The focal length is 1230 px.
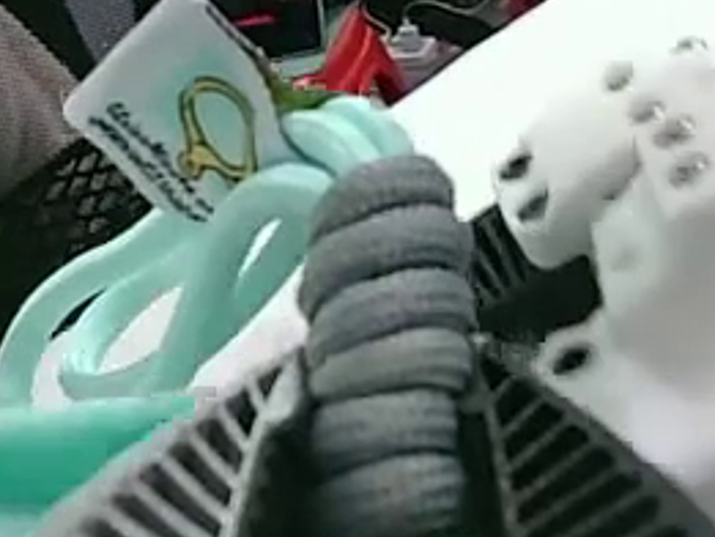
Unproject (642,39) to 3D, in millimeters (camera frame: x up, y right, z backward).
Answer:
(122, 153, -647)

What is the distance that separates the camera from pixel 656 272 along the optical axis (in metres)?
0.14

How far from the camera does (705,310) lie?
5.24 inches

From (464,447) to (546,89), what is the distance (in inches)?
21.38

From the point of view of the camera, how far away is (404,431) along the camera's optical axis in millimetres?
112

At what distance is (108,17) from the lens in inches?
34.39

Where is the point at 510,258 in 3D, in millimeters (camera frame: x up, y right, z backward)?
(1, 21, -172)

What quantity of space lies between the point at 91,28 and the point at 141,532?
0.81 m

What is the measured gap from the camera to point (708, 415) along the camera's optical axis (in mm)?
130

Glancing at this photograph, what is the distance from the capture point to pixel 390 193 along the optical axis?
12.3 centimetres

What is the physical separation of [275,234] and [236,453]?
46 mm

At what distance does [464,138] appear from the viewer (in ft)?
2.05

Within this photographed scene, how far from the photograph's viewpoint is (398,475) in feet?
0.36

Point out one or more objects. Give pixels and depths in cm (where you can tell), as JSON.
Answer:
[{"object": "grey sleeve", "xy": [384, 368], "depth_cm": 11.5}, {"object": "looped mint cord", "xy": [157, 286]}, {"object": "small white tag", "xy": [184, 127], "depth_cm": 15.8}]
